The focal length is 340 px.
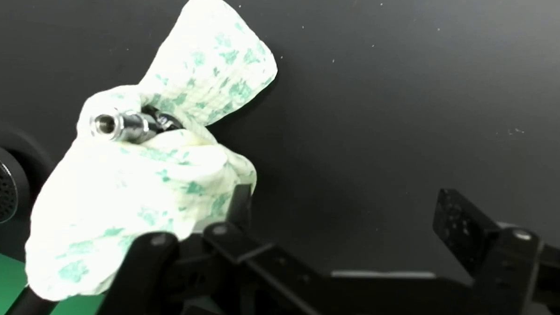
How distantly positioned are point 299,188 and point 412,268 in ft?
0.454

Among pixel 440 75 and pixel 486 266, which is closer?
pixel 486 266

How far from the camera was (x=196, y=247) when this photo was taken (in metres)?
0.114

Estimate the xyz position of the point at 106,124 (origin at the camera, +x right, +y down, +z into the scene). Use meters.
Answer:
(-0.075, -0.014, 0.149)

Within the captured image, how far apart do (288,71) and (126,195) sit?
7.76 inches

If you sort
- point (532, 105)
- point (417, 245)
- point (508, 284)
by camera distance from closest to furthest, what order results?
1. point (508, 284)
2. point (532, 105)
3. point (417, 245)

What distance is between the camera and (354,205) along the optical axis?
1.094ft

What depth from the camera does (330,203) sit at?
1.109 feet

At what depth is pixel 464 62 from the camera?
279 millimetres

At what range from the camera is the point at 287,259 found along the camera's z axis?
3.68 inches

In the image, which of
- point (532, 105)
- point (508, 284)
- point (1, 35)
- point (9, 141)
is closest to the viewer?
point (508, 284)

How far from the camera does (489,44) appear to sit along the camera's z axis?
0.892ft

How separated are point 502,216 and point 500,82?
0.119 m

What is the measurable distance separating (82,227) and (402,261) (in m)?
0.291

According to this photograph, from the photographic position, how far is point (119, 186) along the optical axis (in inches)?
6.01

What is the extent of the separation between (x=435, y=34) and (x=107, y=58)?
0.993ft

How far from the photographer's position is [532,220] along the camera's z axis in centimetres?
30.5

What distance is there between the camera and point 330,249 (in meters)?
0.353

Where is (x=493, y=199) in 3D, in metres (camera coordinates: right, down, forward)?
(0.191, 0.037, 0.306)

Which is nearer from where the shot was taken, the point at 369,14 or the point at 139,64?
the point at 369,14

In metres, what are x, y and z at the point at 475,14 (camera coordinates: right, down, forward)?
(0.152, -0.111, 0.268)

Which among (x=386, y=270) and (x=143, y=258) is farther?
(x=386, y=270)

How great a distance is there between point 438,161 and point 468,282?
0.419 ft
